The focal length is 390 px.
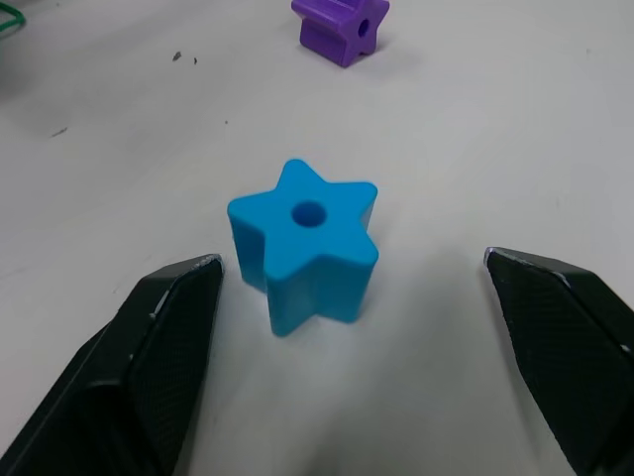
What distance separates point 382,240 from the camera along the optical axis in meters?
0.11

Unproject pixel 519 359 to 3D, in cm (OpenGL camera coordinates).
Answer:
(4.6, -2.9, -8.9)

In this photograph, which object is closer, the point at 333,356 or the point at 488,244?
the point at 333,356

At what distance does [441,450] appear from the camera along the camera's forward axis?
0.08m

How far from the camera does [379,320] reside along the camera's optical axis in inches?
3.77

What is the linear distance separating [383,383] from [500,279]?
0.04m

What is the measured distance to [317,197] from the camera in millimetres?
87

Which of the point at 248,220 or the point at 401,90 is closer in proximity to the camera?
the point at 248,220

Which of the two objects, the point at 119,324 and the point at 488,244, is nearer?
the point at 119,324

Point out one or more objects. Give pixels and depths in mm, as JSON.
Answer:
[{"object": "blue star-shaped block", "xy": [305, 243], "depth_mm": 78}]

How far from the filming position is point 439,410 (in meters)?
0.08

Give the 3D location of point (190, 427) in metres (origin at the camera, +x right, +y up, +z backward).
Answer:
(-0.026, -0.039, -0.078)

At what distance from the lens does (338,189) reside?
0.09 m

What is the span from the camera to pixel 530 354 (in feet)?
0.28

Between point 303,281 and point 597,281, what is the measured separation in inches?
2.19

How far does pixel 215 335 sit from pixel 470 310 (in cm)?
6.3

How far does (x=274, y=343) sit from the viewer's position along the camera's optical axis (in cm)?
9.1
